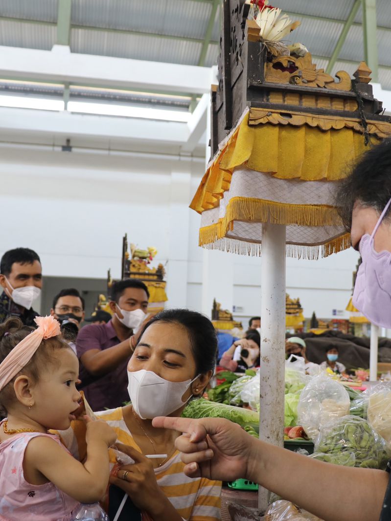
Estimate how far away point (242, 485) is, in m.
2.326
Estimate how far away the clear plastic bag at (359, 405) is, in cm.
280.1
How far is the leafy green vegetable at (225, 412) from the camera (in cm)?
283.4
